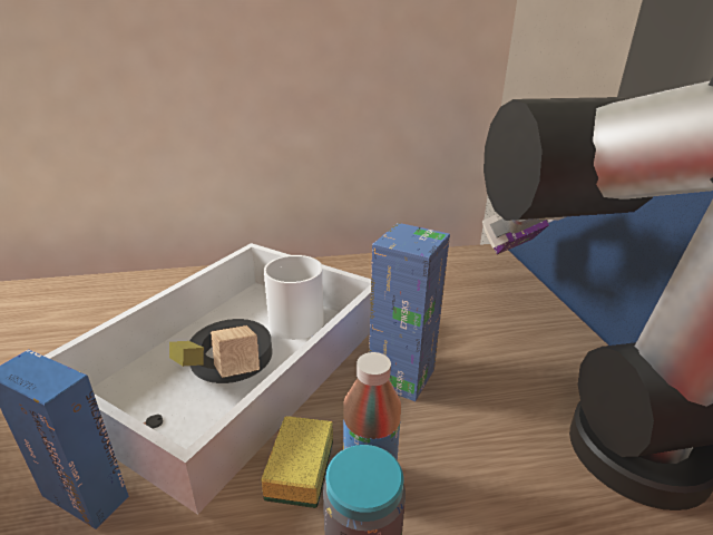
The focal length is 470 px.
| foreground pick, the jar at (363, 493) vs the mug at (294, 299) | The jar |
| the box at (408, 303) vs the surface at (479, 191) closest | The box at (408, 303) |
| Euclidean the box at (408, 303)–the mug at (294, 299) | 20 cm |
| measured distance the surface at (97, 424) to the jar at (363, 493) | 25 cm |
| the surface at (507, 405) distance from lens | 60 cm |
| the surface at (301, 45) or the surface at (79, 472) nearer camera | The surface at (79, 472) |
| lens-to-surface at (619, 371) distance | 46 cm |
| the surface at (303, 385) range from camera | 58 cm |
